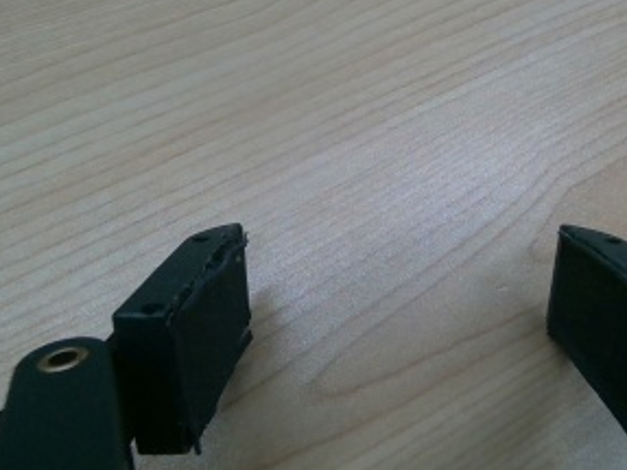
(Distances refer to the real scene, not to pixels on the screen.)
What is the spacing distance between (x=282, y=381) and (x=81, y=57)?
0.122 meters

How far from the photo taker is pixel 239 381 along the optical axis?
104 mm

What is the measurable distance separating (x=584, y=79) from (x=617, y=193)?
0.136 feet

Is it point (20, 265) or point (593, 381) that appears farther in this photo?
point (20, 265)

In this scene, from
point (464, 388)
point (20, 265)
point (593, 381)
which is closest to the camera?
point (593, 381)

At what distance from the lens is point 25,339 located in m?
0.112

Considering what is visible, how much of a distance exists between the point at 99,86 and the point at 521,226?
0.129 meters

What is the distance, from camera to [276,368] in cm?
10.4

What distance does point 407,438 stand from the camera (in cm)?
9.6

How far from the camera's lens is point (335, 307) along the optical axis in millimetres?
110

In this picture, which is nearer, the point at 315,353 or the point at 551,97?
the point at 315,353

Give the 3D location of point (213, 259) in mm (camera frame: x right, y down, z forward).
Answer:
(-16, 4, 80)

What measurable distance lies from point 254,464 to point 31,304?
0.065m

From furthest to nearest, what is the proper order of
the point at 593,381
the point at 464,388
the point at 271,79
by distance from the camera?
the point at 271,79, the point at 464,388, the point at 593,381

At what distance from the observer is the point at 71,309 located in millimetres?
115

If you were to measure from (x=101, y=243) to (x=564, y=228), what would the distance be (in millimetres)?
106

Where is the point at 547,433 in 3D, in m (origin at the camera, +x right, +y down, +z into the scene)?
(0.048, 0.041, 0.094)

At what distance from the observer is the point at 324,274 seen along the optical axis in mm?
114

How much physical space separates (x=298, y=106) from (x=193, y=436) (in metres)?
0.097

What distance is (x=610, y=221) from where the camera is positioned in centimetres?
11.4

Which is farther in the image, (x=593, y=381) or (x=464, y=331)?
(x=464, y=331)

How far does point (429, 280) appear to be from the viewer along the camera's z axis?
0.364ft

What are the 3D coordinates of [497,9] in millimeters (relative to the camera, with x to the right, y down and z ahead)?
(62, -77, 155)
